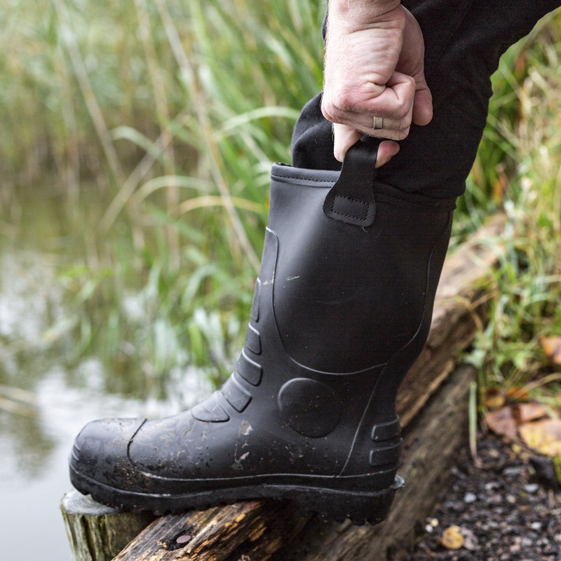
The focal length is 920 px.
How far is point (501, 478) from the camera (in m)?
1.09
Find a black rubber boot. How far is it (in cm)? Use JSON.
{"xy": [300, 362], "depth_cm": 82.3}
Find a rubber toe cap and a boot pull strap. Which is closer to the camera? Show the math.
Rubber toe cap: at (103, 453), depth ≈ 85.2 cm
Boot pull strap: at (354, 187), depth ≈ 76.2 cm
Depths: 76.2 < 85.2
Answer: boot pull strap
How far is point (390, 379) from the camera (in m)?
0.84
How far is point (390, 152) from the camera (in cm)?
74.3
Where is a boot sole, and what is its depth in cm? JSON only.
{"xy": [230, 495], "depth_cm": 84.1}
